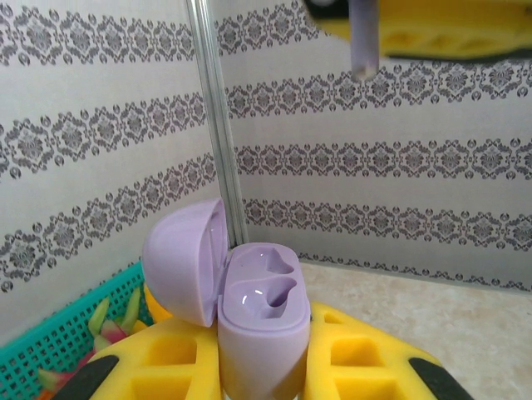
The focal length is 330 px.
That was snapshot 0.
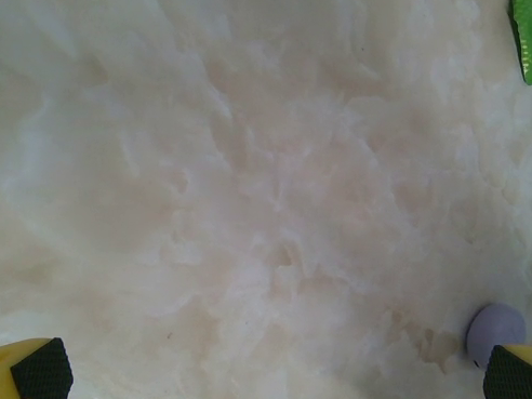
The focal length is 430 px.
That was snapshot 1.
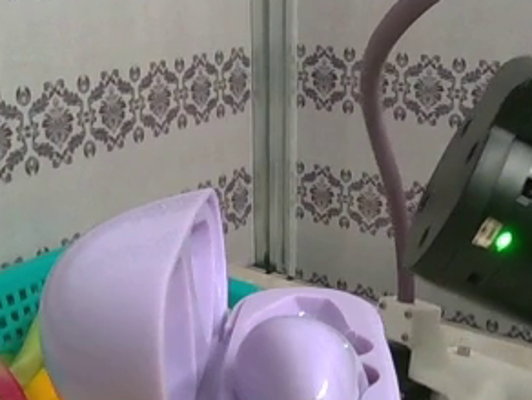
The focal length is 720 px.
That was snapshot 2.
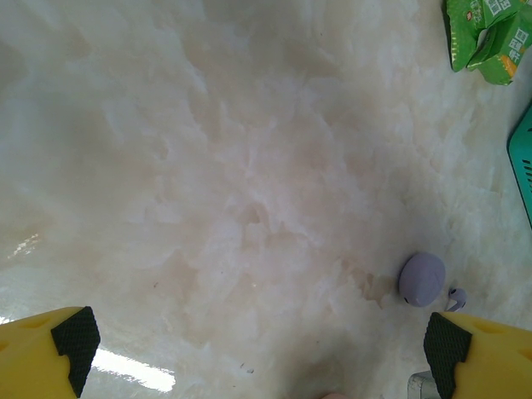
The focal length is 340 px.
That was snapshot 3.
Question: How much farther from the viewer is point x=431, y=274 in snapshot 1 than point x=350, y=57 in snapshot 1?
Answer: Around 5.3 cm, I think.

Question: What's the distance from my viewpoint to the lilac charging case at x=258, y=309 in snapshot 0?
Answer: I'd estimate 7.0 cm.

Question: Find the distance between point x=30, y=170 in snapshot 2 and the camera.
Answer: Approximately 57.5 cm.

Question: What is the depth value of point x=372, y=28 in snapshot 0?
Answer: I'd say 7.5 cm.

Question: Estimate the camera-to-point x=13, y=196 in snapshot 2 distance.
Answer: I'd estimate 56.6 cm.

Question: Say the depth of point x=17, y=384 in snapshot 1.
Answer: It's about 7.7 cm away.

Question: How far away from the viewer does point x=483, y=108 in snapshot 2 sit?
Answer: The camera is 19.6 cm from point x=483, y=108 in snapshot 2.

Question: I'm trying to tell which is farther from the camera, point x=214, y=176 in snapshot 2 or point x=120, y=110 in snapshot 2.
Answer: Farther: point x=214, y=176 in snapshot 2

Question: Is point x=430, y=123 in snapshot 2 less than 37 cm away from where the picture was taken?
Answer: No.

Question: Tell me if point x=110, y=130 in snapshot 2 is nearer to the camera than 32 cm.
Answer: No.

